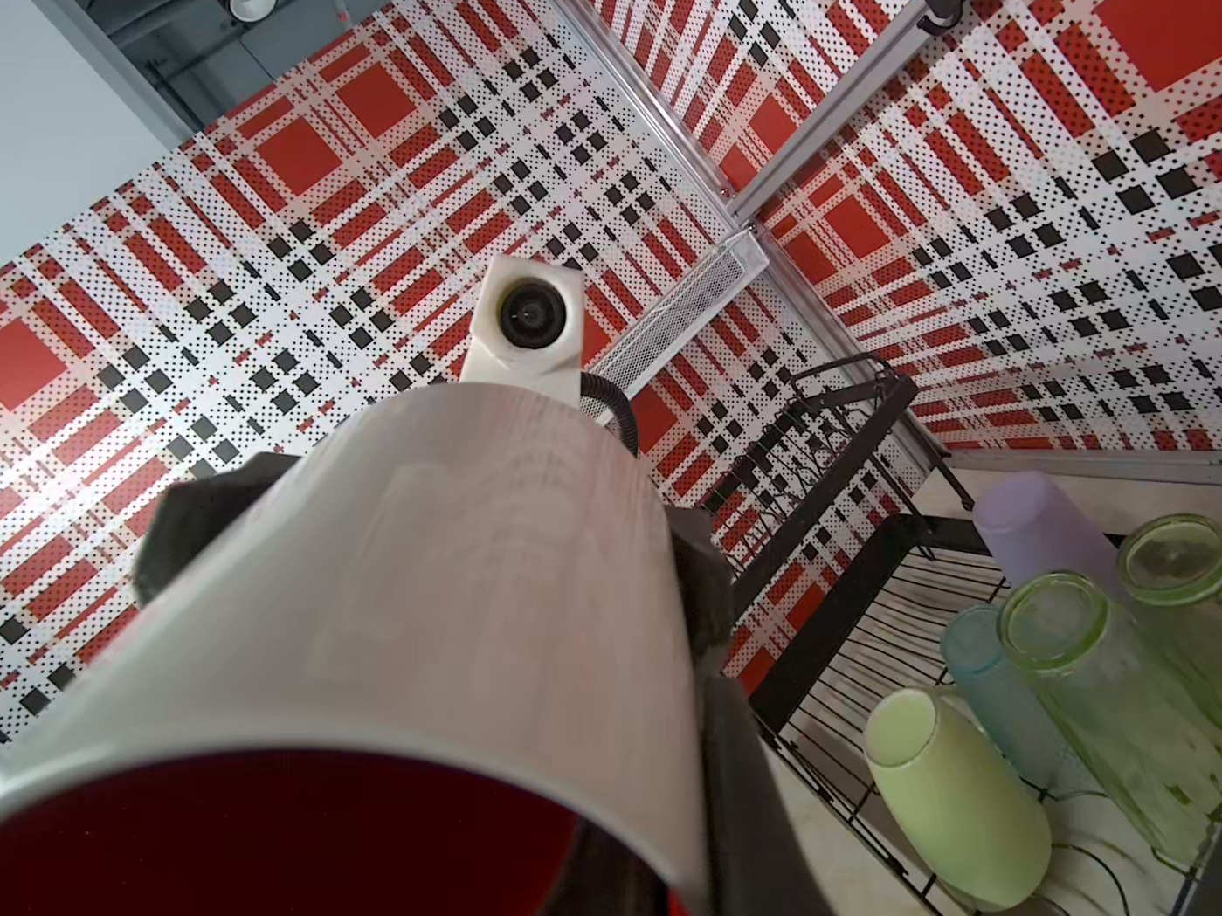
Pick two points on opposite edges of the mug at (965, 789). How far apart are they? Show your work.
Actual size ~ 7.6 cm
Opposite edges: (906, 835), (1004, 760)
Size in the image = sqrt((1004 - 906)**2 + (835 - 760)**2) = 123 px
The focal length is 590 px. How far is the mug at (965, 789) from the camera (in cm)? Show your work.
Depth = focal length * actual size / size in the image = 590 * 7.6 / 123 = 36.5 cm
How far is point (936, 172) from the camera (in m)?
0.581
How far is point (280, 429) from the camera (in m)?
0.738
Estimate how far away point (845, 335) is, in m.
0.882
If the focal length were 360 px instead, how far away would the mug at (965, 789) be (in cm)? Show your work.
Depth = focal length * actual size / size in the image = 360 * 7.6 / 123 = 22.2 cm
